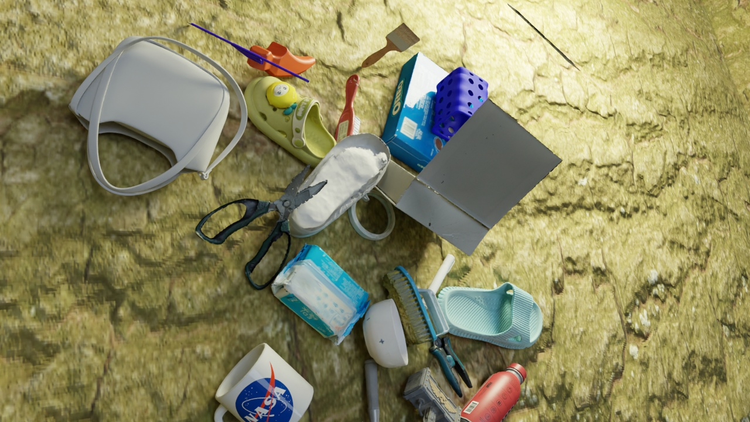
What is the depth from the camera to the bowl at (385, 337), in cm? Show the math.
Opposite edges: (376, 303), (392, 368)
Actual size parallel to the image plane: about 10.5 cm
Size in the image = sqrt((392 - 376)^2 + (368 - 303)^2) = 67 px
Focal length: about 540 px
Depth = focal length * actual size / size in the image = 540 * 10.5 / 67 = 84.6 cm
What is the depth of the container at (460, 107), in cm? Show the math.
Opposite edges: (482, 78), (432, 132)
Actual size parallel to the image plane: about 14.2 cm
Size in the image = sqrt((482 - 432)^2 + (132 - 78)^2) = 74 px
Depth = focal length * actual size / size in the image = 540 * 14.2 / 74 = 103.6 cm
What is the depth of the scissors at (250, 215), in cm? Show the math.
Opposite edges: (327, 181), (245, 268)
Actual size parallel to the image plane: about 17.4 cm
Size in the image = sqrt((327 - 245)^2 + (268 - 181)^2) = 120 px
Depth = focal length * actual size / size in the image = 540 * 17.4 / 120 = 78.3 cm
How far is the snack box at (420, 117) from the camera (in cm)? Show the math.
Opposite edges: (471, 71), (393, 156)
Actual size parallel to the image plane: about 23.4 cm
Size in the image = sqrt((471 - 393)^2 + (156 - 71)^2) = 115 px
Depth = focal length * actual size / size in the image = 540 * 23.4 / 115 = 109.9 cm
